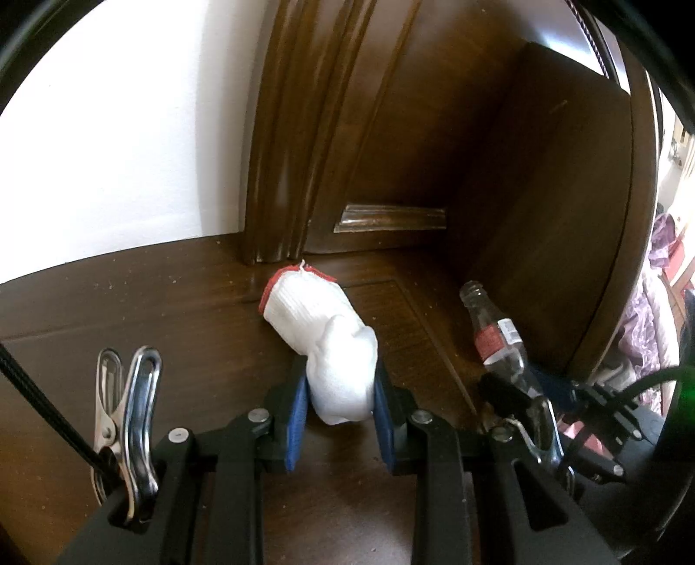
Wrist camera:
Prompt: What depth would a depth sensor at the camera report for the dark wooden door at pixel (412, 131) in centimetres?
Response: 14.7 cm

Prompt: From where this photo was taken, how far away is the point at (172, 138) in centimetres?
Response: 11.7 cm

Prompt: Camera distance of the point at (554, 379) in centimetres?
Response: 12.6 cm

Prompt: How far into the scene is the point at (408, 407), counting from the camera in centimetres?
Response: 9.2 cm

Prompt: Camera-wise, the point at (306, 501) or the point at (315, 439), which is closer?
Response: The point at (306, 501)

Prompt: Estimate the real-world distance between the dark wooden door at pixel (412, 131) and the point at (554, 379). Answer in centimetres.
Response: 19.1 cm

